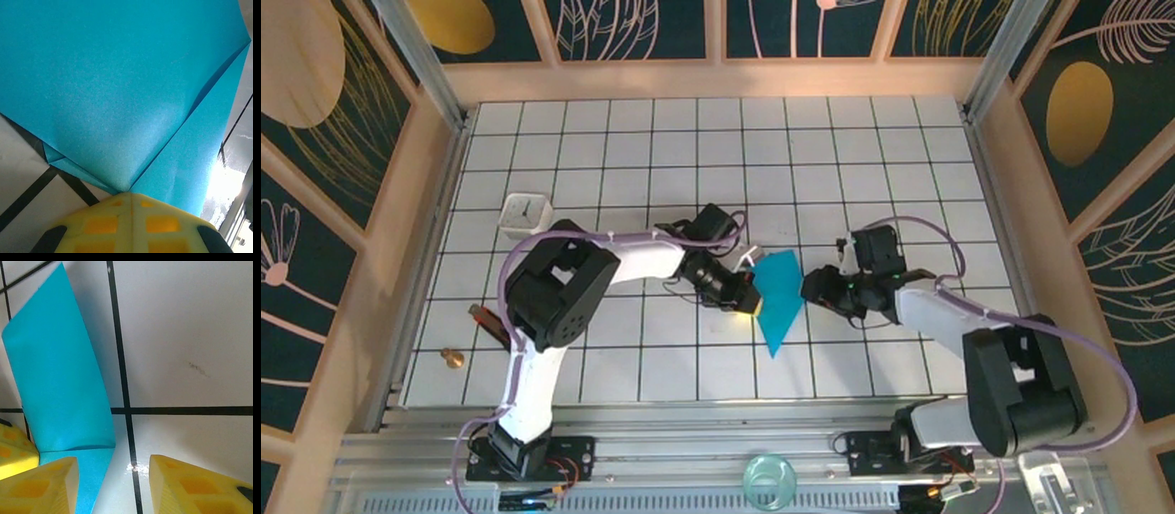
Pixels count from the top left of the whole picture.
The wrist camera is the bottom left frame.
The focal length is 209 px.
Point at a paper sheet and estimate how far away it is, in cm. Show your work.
Pixel: (61, 382)
Endpoints: (32, 296), (95, 500)
Size in pixels = √((95 − 32)² + (500 − 296)²) = 214 px
Physical size ≈ 14.0 cm
Depth = focal length × physical size / size in pixels = 209 × 14.0 / 214 = 13.7 cm
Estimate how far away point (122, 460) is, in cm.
12.6
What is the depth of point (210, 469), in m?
0.10
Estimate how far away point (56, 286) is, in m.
0.12
